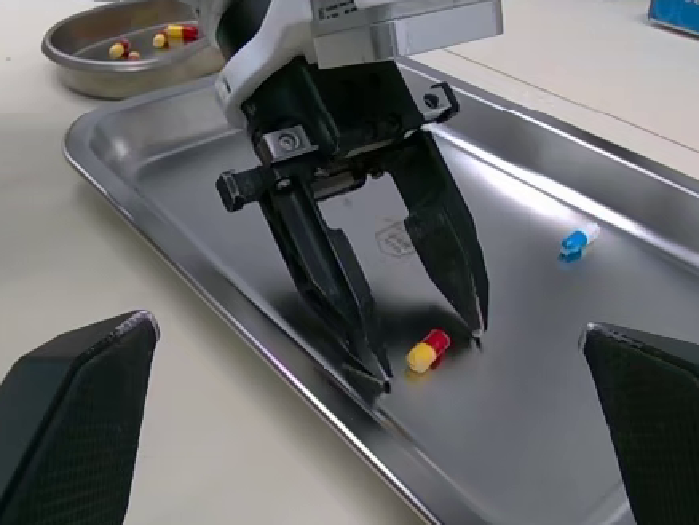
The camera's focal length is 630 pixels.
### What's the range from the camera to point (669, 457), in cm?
7.9

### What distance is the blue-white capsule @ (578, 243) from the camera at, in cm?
27.8

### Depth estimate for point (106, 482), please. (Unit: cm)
7.5

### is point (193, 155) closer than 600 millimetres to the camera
Yes.

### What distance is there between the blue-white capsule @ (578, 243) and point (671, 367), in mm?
209

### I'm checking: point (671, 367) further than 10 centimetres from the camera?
No.

